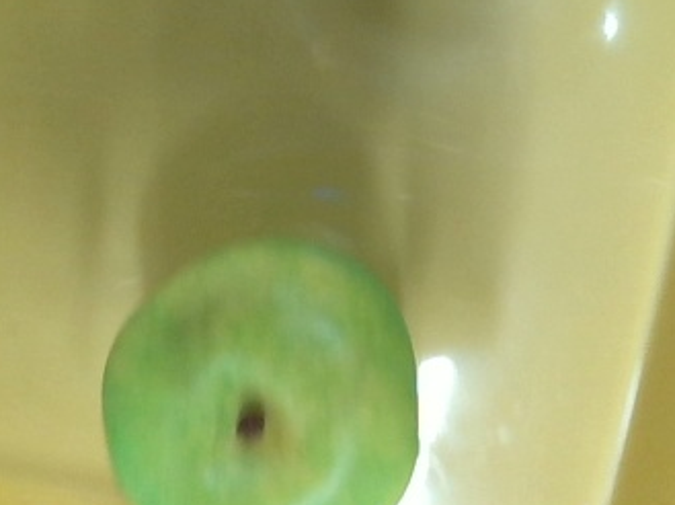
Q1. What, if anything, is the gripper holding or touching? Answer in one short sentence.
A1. No gripper can be seen in the photo, so nothing is visibly being held or touched.

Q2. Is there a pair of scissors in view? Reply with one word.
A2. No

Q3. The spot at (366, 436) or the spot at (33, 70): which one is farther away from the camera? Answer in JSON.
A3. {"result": "spot at (33, 70)"}

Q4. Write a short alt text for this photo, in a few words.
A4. Blurry green apple on a shiny yellowish surface

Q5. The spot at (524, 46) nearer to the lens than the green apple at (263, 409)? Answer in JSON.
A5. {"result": false}

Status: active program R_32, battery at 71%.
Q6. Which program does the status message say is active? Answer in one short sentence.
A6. The active program is R_32.

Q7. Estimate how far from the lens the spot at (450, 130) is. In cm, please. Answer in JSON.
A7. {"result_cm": 23.0}

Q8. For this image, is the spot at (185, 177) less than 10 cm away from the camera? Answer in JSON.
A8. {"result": false}

